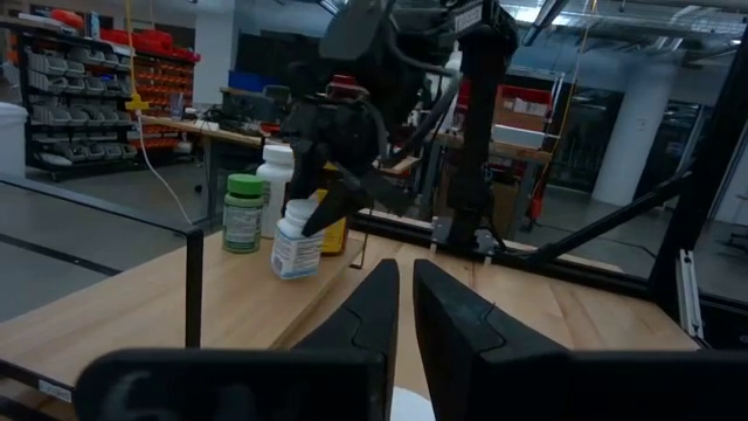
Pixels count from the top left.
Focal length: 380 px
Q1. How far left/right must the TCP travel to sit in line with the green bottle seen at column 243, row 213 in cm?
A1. Estimate: 17.8 centimetres left.

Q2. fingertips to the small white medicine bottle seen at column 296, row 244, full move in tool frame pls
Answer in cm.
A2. It's 10.3 centimetres left, 12.4 centimetres down and 29.6 centimetres forward in the gripper's frame.

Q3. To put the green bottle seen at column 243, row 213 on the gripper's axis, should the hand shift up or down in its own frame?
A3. In the gripper's own frame, the vertical direction toward the green bottle seen at column 243, row 213 is down.

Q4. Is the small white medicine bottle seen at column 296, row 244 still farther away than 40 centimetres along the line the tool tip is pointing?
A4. no

